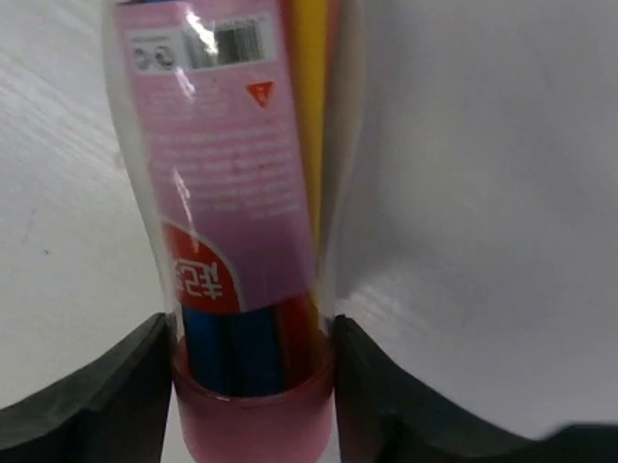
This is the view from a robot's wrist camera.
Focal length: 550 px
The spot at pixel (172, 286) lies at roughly 11.9 cm from the camera.
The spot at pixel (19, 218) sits 15.0 cm from the camera.
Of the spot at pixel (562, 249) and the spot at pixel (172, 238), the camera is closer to the spot at pixel (172, 238).
